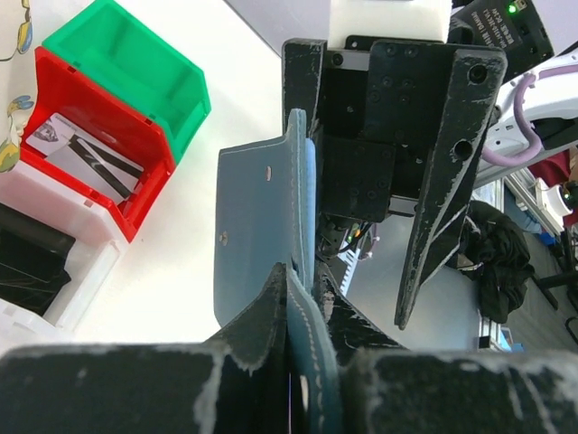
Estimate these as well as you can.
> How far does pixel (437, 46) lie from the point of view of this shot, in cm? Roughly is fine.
17
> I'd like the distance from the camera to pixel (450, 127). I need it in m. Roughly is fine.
0.17
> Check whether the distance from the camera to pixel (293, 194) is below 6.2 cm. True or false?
false
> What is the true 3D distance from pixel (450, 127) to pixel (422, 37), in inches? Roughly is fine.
2
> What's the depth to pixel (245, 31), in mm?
729
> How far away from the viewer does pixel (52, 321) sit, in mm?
372
